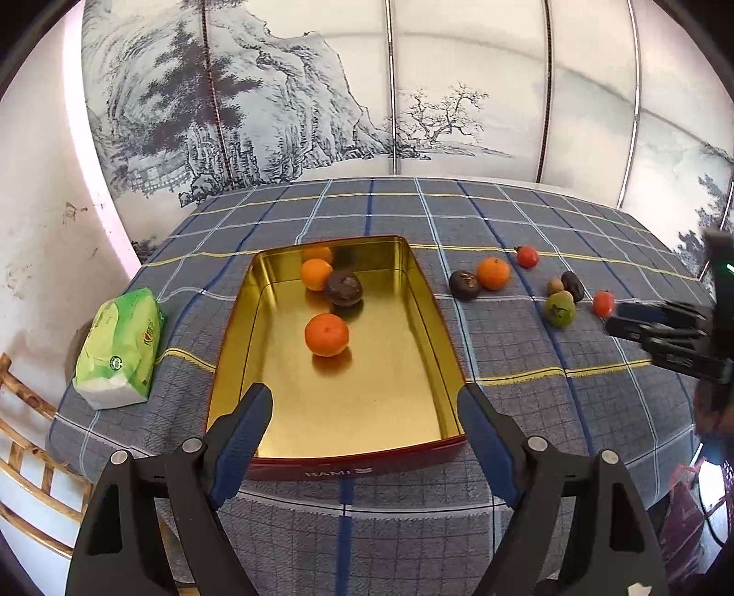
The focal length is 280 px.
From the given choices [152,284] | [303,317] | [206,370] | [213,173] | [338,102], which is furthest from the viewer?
[213,173]

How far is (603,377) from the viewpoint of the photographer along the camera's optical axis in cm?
20.8

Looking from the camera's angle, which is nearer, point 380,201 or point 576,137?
point 380,201

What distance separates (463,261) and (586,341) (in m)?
0.193

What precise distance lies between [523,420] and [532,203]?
20.96 inches

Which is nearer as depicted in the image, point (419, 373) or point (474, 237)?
point (419, 373)

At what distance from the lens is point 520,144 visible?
675 mm

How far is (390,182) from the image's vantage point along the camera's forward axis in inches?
24.01

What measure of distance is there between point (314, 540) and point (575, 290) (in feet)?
1.199

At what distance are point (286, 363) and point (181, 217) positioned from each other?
82.2 cm

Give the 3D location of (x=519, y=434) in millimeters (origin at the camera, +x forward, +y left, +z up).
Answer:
(73, -48, -38)

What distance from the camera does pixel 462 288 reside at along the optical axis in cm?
29.4

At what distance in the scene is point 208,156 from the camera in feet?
2.121

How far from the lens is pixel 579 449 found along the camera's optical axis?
6.39 inches

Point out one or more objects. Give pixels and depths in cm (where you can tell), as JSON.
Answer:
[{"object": "dark fruit", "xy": [344, 288], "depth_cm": 28.8}, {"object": "painted screen", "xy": [321, 101], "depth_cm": 60.4}, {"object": "green tissue pack", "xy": [120, 349]}, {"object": "bamboo chair", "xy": [34, 450]}]

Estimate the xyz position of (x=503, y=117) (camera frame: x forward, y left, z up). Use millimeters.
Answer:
(622, -413, 584)

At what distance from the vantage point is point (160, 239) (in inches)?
31.20

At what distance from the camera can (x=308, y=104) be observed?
603 mm
